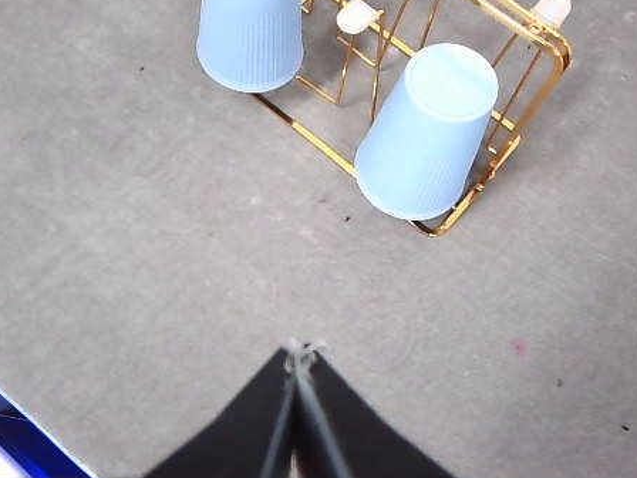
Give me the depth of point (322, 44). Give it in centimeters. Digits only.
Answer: 56.1
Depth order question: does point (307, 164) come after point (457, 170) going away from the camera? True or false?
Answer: True.
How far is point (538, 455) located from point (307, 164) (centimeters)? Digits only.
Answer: 27.4
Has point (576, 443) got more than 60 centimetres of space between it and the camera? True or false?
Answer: False.
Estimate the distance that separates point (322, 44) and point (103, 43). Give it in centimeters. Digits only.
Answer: 18.7
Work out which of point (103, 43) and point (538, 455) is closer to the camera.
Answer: point (538, 455)
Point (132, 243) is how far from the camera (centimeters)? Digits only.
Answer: 47.8
